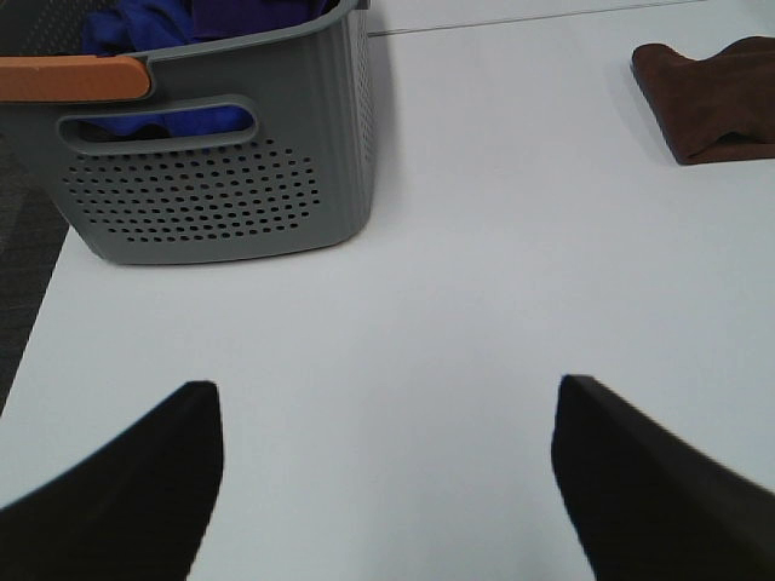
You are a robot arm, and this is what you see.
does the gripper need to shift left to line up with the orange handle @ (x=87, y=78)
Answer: yes
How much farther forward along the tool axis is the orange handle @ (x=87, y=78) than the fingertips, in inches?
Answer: 9.7
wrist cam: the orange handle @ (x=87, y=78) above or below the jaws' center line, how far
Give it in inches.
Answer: up 2.0
